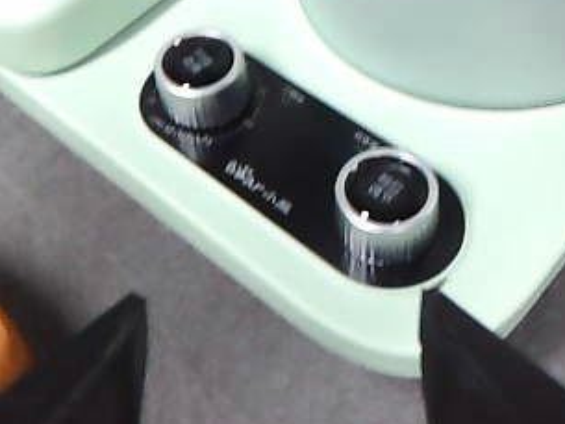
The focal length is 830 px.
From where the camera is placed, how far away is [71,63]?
0.325m

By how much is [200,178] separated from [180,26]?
0.076 meters

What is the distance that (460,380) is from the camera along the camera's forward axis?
101 mm

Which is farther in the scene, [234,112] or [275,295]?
[234,112]

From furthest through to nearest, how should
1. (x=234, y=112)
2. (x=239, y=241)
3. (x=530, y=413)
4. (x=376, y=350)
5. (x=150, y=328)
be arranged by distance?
1. (x=150, y=328)
2. (x=234, y=112)
3. (x=239, y=241)
4. (x=376, y=350)
5. (x=530, y=413)

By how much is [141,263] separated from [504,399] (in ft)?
0.872

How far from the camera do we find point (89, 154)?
12.68 inches

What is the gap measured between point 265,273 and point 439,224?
6.0 centimetres

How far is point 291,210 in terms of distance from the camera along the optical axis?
0.286 meters

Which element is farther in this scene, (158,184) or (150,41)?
(150,41)

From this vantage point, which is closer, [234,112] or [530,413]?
[530,413]

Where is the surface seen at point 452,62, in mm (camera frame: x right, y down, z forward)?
(59, -52, 284)

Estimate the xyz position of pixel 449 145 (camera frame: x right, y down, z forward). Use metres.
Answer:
(0.059, -0.024, 0.296)

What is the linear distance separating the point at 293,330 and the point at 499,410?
23.7cm

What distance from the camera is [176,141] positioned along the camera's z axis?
0.305 meters

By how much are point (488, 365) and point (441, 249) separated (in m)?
0.177

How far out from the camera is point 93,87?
12.66 inches

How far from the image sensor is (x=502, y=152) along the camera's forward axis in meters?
0.293

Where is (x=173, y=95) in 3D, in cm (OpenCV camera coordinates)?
(-3.9, -4.2, 29.6)

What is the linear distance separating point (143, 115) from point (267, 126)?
47 millimetres

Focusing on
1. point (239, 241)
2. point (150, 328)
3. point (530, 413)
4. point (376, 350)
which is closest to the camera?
point (530, 413)

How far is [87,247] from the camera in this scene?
35.0 centimetres

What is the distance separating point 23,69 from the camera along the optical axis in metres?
0.324
